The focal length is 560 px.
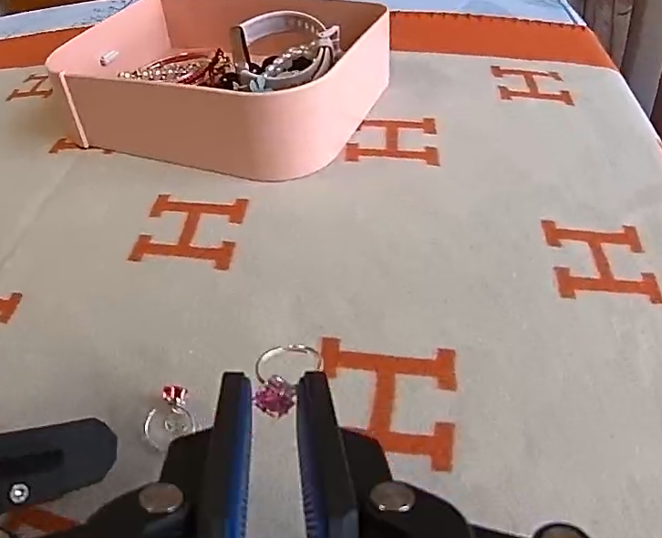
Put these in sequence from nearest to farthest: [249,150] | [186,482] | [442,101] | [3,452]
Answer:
[186,482]
[3,452]
[249,150]
[442,101]

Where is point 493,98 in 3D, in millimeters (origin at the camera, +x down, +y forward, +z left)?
(-96, 303, -96)

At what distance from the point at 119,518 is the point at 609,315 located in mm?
181

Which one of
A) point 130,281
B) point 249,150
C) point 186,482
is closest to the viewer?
point 186,482

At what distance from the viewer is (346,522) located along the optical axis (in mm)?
77

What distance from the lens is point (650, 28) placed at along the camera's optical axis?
75.4cm

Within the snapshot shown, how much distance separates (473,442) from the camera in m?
0.161

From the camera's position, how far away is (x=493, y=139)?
273 mm

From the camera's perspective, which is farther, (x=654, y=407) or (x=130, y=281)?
(x=130, y=281)

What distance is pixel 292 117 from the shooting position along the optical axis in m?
0.234

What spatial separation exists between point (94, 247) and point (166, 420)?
100 mm

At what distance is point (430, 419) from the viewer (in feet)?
0.553

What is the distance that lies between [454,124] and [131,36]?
223 mm

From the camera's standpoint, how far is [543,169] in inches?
10.05

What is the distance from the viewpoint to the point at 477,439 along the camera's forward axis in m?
0.162

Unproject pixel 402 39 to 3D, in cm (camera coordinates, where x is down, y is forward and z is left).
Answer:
(-16.0, 36.7, -5.3)

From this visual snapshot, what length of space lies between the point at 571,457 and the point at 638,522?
0.031 m

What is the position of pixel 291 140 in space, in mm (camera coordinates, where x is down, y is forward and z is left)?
(-57, 243, 17)

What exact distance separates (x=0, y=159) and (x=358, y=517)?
0.315m

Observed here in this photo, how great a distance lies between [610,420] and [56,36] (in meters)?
0.519

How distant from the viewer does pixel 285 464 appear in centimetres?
16.0

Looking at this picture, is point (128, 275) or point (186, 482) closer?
point (186, 482)

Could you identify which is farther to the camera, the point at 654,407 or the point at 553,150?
the point at 553,150
